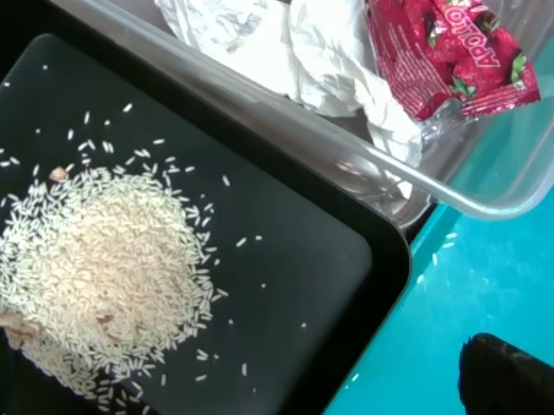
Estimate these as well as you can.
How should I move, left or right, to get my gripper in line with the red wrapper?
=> right
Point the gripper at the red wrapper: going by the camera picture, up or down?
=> up
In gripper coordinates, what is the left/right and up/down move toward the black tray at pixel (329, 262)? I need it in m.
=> right 0.051 and down 0.083
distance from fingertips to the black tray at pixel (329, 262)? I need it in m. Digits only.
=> 0.177
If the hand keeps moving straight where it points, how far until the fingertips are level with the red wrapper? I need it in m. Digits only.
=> 0.143
